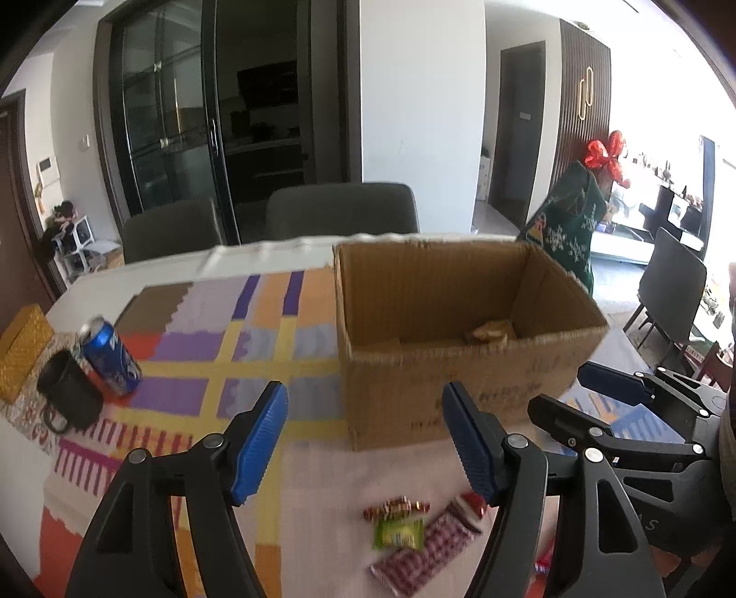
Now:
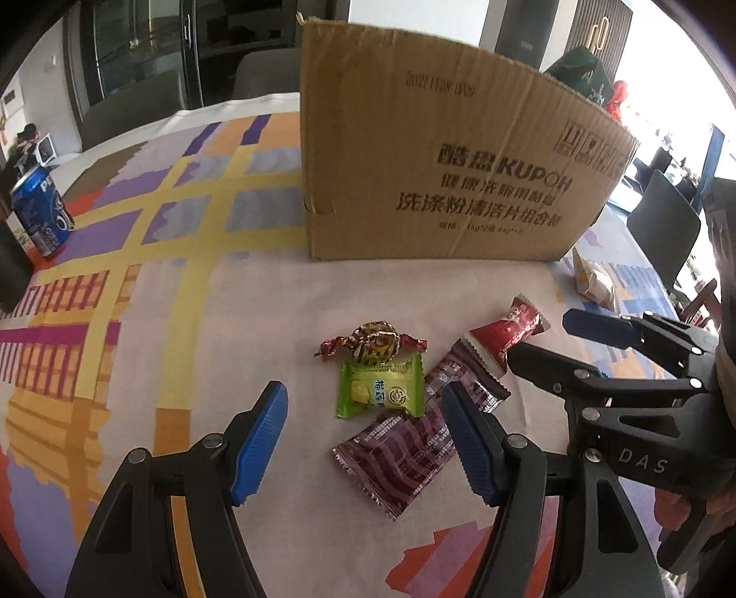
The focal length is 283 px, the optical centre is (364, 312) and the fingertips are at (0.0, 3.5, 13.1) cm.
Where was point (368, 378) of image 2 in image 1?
[391, 531]
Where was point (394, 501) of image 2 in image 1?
[406, 593]
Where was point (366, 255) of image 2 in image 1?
[391, 444]
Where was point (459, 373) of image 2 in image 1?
[449, 521]
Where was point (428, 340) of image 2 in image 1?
[430, 504]
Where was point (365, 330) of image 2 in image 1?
[390, 503]
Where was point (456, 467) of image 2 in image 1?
[445, 575]
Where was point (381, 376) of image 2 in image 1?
[399, 530]
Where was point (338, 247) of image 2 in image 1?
[371, 438]
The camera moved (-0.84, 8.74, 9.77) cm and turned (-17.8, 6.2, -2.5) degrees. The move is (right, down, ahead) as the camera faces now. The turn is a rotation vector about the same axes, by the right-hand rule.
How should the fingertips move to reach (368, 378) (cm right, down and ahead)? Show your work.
Same point in image 1: (391, 531)
Lens distortion: too large to triangulate
Depth ≈ 13.7 cm
Right of the camera = (x - centre x) × depth / focal length = (368 - 364) × 13.7 / 283 = 0.2 cm
Down from the camera = (y - centre y) × depth / focal length = (378 - 312) × 13.7 / 283 = 3.2 cm
From the fingertips = (right, down, depth) - fingertips = (0.2, 3.2, 13.7) - (0.0, 3.5, 13.1) = (0.2, -0.3, 0.6) cm
Would closing now pinch that exact spot? maybe
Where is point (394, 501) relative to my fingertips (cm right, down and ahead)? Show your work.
Same point in image 1: (406, 593)
Lens distortion: too large to triangulate
Depth ≈ 11.2 cm
Right of the camera ≈ 1.4 cm
Down from the camera ≈ 8.9 cm
From the fingertips = (right, down, depth) - fingertips = (1.4, 8.9, 11.2) - (0.0, 3.5, 13.1) = (1.4, 5.4, -1.9) cm
Would closing now pinch that exact spot? no
